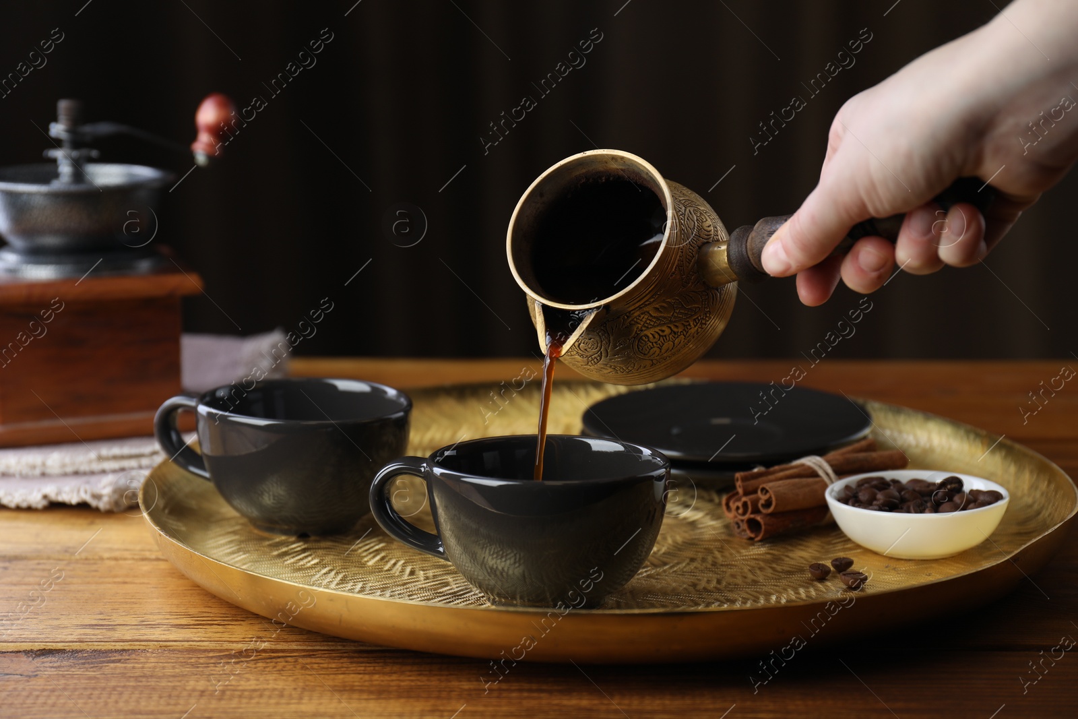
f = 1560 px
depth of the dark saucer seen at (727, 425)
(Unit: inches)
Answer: 31.9 in from the camera.
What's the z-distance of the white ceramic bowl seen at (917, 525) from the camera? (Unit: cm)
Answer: Maybe 63.4 cm.
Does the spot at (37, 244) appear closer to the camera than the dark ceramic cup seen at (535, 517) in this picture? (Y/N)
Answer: N
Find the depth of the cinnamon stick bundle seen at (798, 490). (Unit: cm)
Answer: Maybe 67.9 cm.
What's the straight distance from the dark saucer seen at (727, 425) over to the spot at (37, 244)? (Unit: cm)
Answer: ~37.6 cm
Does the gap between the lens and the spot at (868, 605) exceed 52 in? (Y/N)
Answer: N
